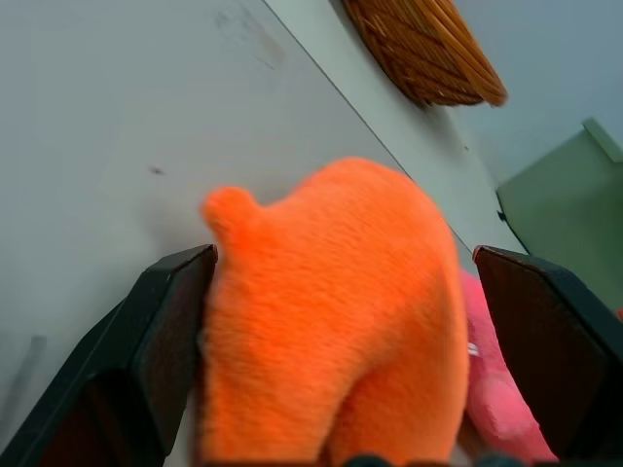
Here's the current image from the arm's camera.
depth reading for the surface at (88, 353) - 6.0 centimetres
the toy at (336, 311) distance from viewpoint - 8.4 centimetres
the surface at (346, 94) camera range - 25.3 centimetres
